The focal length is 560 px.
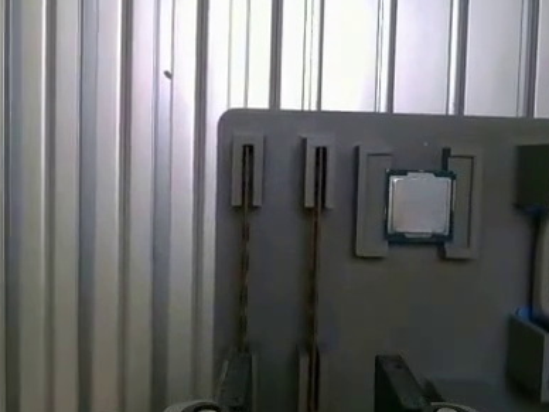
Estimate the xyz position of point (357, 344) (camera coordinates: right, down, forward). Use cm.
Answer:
(4.5, 7.5, 30.2)

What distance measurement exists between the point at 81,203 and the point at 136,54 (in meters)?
0.084

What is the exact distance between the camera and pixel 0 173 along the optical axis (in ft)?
0.972

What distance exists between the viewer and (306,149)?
0.292 metres

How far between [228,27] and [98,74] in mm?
73

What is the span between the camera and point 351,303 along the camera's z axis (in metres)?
0.300

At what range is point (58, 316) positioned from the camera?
0.303m

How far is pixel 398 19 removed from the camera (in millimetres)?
297

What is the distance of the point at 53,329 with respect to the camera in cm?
30.4

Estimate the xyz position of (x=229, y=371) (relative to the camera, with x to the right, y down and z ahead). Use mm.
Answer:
(-12, 43, 145)

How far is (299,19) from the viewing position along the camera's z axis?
29.6cm

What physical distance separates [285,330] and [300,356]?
0.017 metres

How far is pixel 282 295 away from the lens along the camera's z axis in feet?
0.982

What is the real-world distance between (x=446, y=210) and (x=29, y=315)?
22.9 cm

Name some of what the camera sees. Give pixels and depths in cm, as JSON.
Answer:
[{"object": "grey holder", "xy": [445, 319], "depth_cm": 30.3}, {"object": "ram", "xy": [310, 275], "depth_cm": 29.8}, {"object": "ribbed metal table", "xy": [34, 206], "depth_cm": 29.8}]
